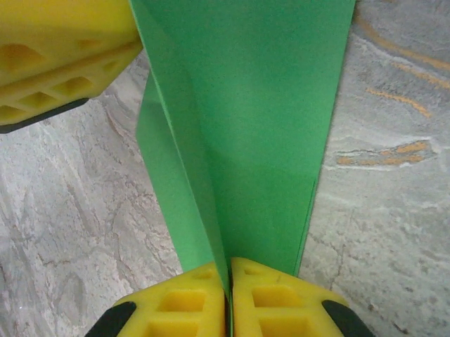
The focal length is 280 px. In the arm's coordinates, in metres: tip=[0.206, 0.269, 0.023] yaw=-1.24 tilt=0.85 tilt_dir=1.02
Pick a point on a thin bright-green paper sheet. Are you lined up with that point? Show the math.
Thin bright-green paper sheet: at (235, 117)
Where the gripper would land, going straight down: (242, 268)
Offset right in the picture ≈ 0.008 m, ignoring height (the point only appears left of the landing spot because of the viewpoint)
Offset up in the picture ≈ 0.053 m
Picture right, in the arm's axes = (cos(yaw), sin(yaw)) = (cos(-1.24), sin(-1.24)) = (0.325, -0.946)
Picture up, in the arm's axes = (-sin(yaw), cos(yaw)) = (0.946, 0.325)
Move = offset right * picture right + offset up * picture up = 0.008 * (0.325, -0.946) + 0.053 * (0.946, 0.325) = (0.053, 0.010) m
New position = tip + move = (0.206, 0.269) + (0.053, 0.010) = (0.259, 0.279) m
Distance to move = sqrt(0.053^2 + 0.010^2) = 0.054 m
Lined up (within 0.02 m)? 0.054 >= 0.02, so no
